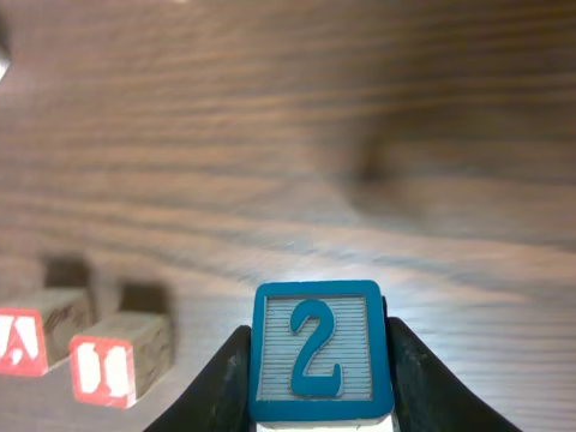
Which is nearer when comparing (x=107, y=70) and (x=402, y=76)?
(x=402, y=76)

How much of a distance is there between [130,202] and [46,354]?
78 mm

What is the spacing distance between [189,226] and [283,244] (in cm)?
4.7

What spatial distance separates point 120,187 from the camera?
0.637 feet

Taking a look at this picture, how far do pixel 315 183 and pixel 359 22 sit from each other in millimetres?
67

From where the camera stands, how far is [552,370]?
150 mm

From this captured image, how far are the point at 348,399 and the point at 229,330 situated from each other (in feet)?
0.390

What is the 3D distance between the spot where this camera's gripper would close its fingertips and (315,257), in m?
0.078

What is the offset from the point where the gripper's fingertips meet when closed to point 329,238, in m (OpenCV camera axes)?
(0.013, -0.025, 0.073)

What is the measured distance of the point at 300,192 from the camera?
169 mm

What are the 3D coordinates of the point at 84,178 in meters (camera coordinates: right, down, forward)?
(-0.101, -0.019, 0.199)

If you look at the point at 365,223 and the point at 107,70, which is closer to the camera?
the point at 365,223

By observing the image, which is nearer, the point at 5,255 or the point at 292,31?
the point at 292,31

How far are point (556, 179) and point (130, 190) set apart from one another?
0.608 feet

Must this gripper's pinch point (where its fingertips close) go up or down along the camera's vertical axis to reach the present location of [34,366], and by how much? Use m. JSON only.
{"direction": "down", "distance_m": 0.034}

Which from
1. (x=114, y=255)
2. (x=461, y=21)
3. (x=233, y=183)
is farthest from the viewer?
(x=114, y=255)

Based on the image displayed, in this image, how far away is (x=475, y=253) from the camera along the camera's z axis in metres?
0.152

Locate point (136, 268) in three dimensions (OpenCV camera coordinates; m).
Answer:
(-0.075, 0.026, 0.197)

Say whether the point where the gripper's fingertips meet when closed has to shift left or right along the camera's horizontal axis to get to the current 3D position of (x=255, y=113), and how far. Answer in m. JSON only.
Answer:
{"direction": "left", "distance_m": 0.019}

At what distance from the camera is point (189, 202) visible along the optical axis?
0.185 m

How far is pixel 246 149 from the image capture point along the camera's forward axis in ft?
0.570

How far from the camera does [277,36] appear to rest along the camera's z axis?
164mm

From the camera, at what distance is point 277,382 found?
80 millimetres

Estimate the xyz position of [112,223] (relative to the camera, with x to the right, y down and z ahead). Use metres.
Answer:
(-0.087, 0.004, 0.198)

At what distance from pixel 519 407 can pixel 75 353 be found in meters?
0.191

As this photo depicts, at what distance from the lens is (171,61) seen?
178 mm

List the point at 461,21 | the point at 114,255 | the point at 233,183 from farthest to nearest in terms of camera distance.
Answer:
the point at 114,255 → the point at 233,183 → the point at 461,21
